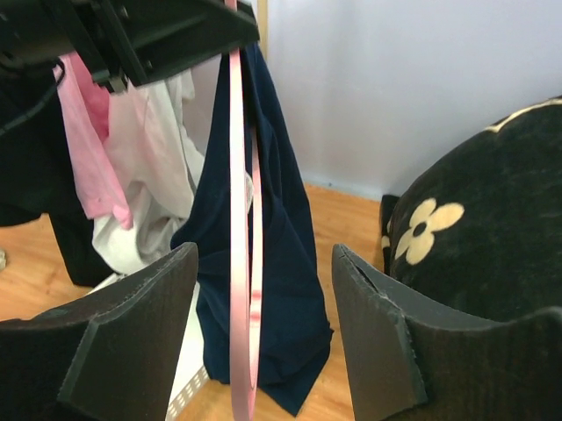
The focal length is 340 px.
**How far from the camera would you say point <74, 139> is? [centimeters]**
38.8 cm

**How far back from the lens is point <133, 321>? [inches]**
3.3 in

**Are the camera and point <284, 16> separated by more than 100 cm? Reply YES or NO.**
NO

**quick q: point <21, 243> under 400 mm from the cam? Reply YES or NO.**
NO

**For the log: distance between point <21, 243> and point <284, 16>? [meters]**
0.672 m

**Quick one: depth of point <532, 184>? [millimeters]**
371 mm

